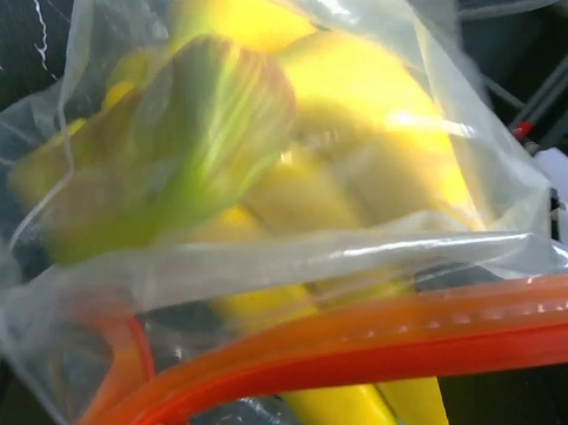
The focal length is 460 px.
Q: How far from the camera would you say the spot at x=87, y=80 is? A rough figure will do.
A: 0.14 m
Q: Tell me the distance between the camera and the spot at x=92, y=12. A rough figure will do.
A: 0.15 m
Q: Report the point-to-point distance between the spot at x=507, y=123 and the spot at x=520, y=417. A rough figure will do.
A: 0.14 m
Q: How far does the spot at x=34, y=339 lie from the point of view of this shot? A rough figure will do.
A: 0.08 m
